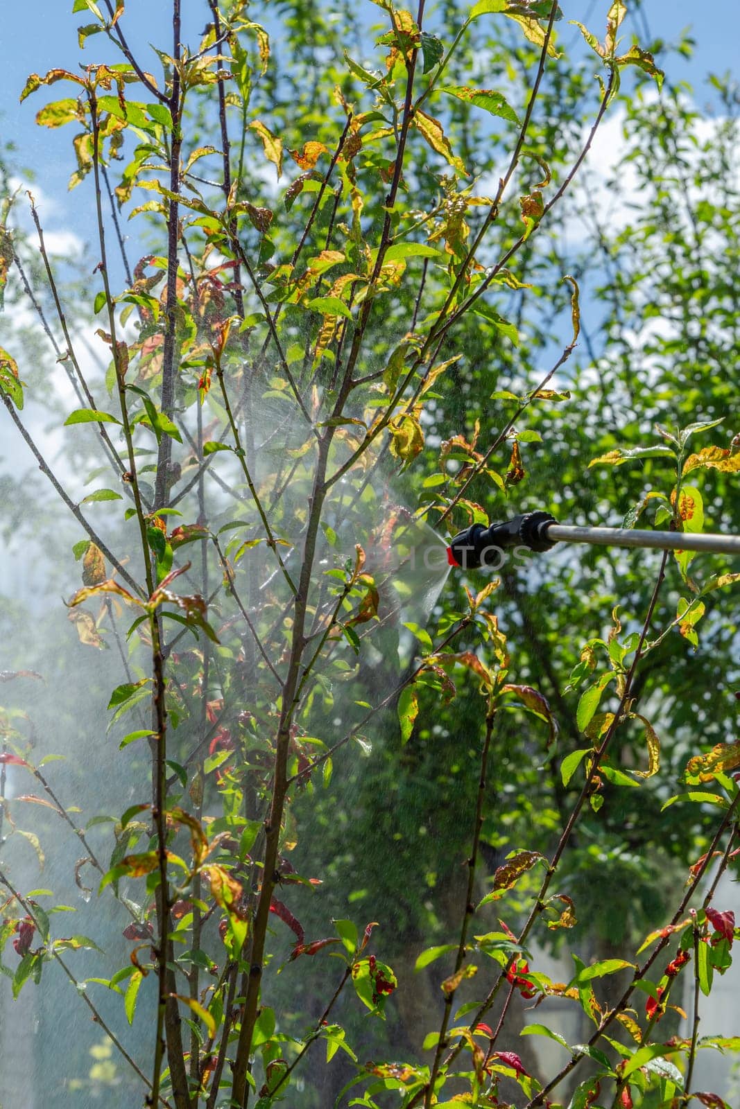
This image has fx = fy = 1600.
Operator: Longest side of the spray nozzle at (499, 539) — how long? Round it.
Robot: About 8 centimeters
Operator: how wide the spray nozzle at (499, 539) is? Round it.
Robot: About 3 centimeters
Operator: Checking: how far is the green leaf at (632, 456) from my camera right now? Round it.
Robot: About 118 centimeters
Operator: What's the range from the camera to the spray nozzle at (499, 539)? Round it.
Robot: About 115 centimeters
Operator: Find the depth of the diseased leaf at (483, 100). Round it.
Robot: About 114 centimeters
